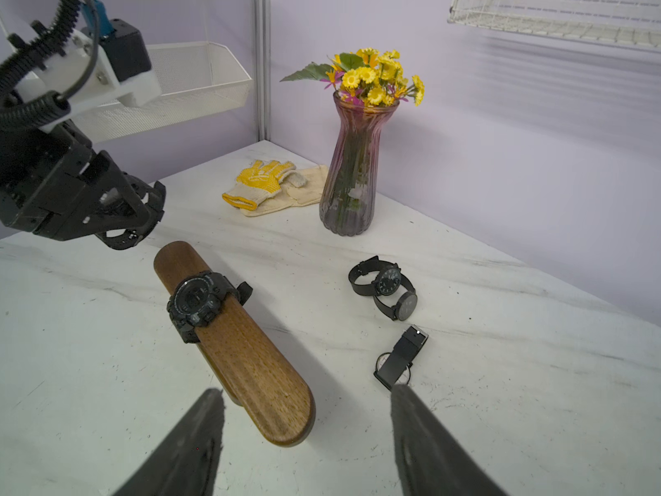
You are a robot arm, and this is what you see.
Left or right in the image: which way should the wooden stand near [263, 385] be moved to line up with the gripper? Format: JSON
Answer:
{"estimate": "right"}
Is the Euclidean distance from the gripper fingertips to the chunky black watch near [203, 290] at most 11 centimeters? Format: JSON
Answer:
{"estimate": false}
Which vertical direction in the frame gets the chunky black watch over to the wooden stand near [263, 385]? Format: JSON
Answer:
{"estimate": "down"}
